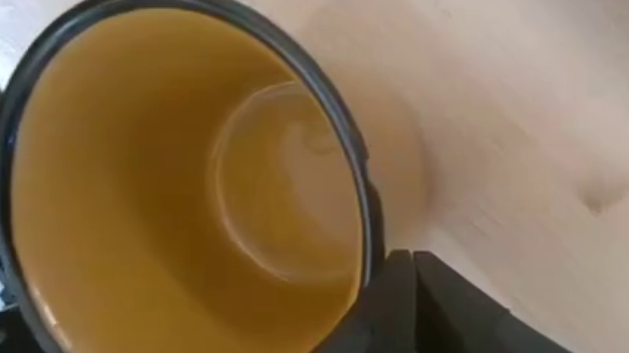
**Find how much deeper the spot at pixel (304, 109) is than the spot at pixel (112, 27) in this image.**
2.1 inches

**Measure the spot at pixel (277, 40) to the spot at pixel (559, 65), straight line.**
4.0 inches

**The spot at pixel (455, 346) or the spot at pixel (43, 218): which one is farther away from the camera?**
the spot at pixel (43, 218)

